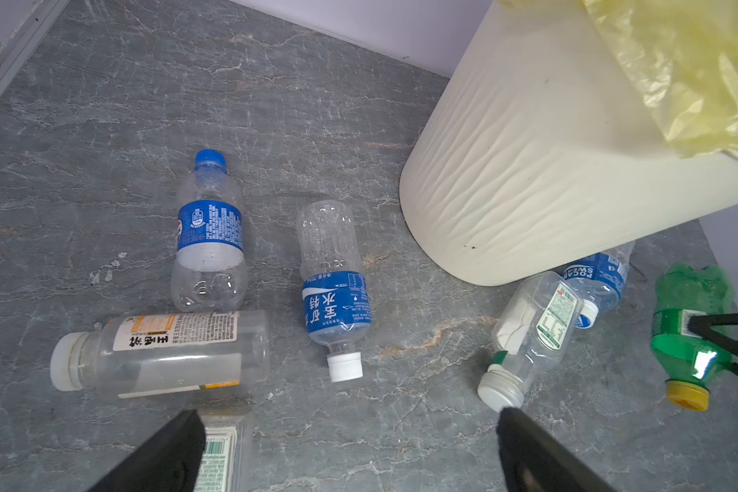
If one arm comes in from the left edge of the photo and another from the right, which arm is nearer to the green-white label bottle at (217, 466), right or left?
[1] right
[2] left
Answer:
2
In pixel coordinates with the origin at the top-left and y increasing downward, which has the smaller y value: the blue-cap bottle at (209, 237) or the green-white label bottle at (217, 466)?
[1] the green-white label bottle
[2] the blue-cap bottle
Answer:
2
